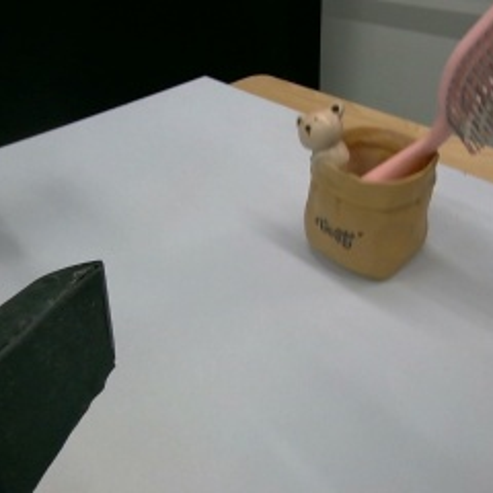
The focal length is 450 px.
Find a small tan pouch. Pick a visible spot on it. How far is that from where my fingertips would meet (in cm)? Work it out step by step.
Where the fingertips would meet: at (321, 280), depth ≈ 11.2 cm
Small tan pouch: at (364, 216), depth ≈ 26.4 cm
Ahead = object depth - fingertip depth = 26.4 - 11.2 = 15.2 cm
Right of the fingertips ≈ 3.8 cm
Down from the fingertips ≈ -2.7 cm
Distance = √(ahead² + right² + down²) = √(15.2² + 3.8² + (-2.7)²) = 15.9 cm
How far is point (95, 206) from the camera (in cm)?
39.1
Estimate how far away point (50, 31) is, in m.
1.134
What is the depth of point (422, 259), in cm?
31.1
